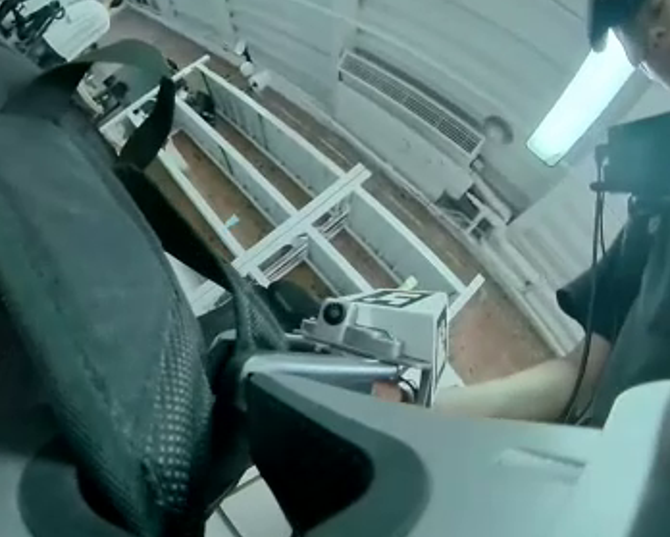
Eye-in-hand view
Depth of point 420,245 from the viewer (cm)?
Somewhere near 185.5 centimetres.
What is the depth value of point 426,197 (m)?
Looks like 2.592 metres.
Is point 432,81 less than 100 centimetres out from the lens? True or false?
False
